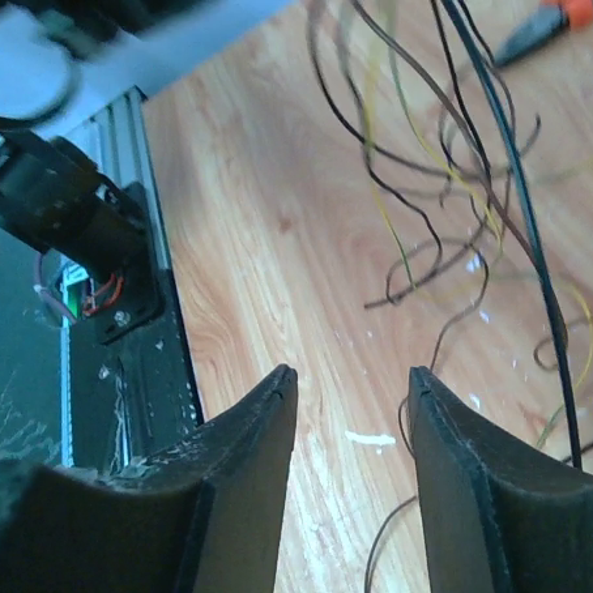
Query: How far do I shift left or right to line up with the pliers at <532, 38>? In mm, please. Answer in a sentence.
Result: Relative to the jaws, the side-to-side position of the pliers at <532, 38> is 151 mm right.
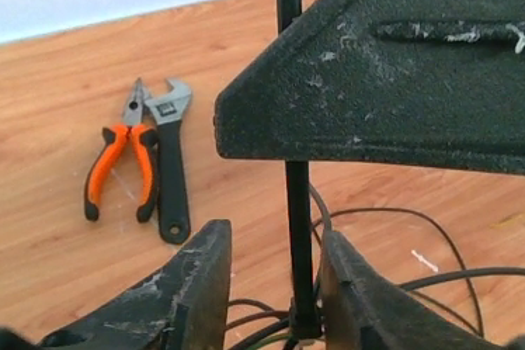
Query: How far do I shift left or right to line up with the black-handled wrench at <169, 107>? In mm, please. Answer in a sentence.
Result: Relative to the jaws, the side-to-side position of the black-handled wrench at <169, 107> is 105 mm left.
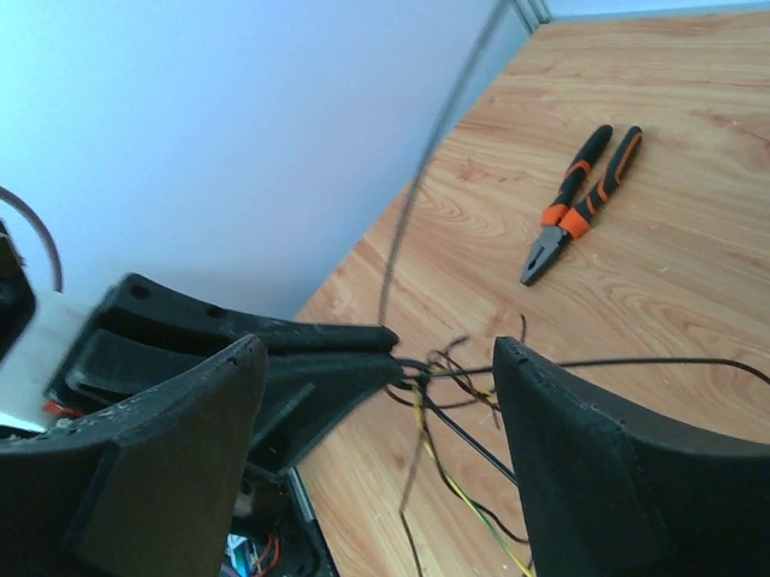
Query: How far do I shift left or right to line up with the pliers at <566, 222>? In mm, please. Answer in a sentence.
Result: Relative to the jaws, the side-to-side position of the pliers at <566, 222> is 192 mm right.
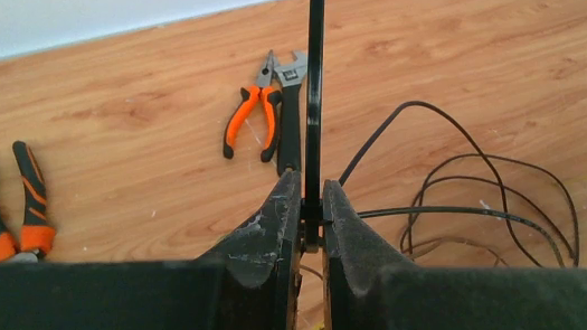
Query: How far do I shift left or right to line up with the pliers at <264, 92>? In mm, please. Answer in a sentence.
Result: Relative to the jaws, the side-to-side position of the pliers at <264, 92> is 59 mm left.
